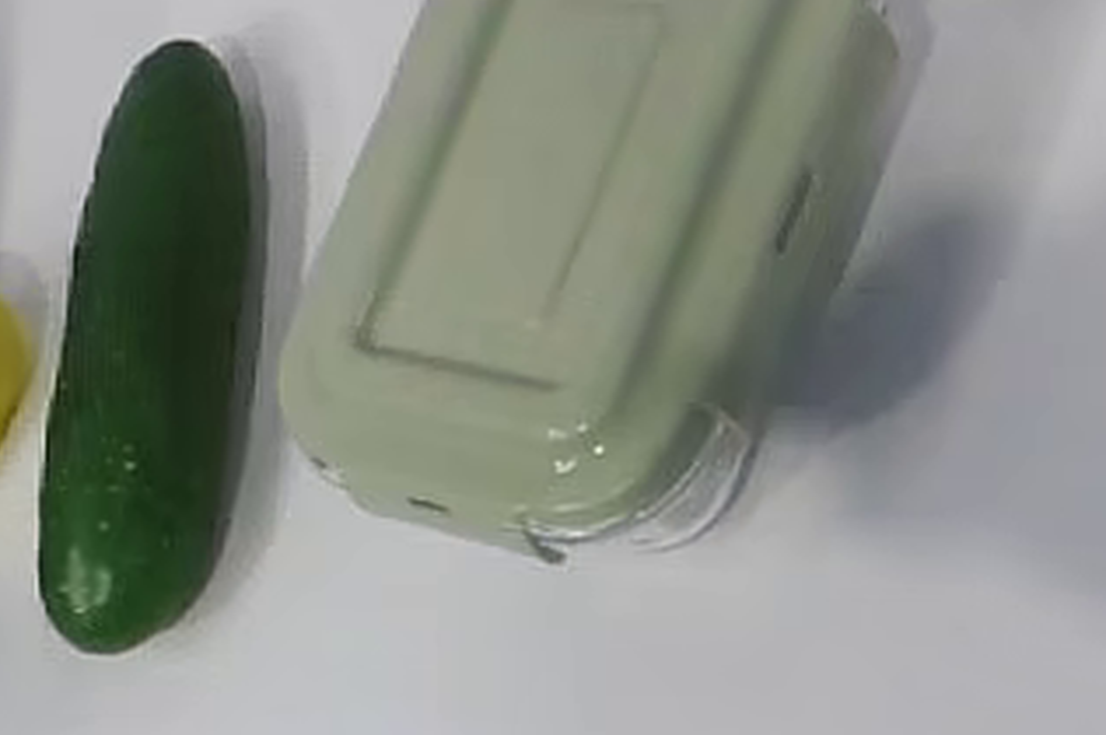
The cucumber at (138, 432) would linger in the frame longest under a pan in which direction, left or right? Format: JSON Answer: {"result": "left"}
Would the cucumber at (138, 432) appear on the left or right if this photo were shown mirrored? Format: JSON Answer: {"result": "right"}
